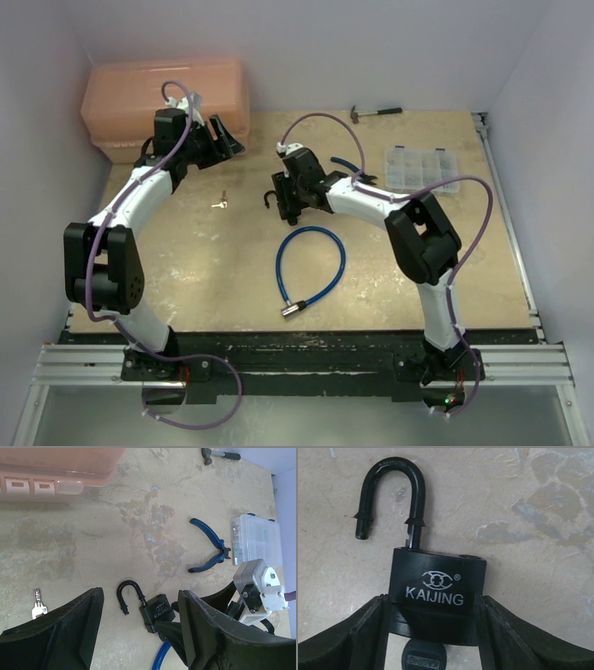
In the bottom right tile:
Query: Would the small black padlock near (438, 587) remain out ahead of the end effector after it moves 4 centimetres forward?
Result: No
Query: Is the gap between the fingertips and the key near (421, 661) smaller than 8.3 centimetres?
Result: Yes
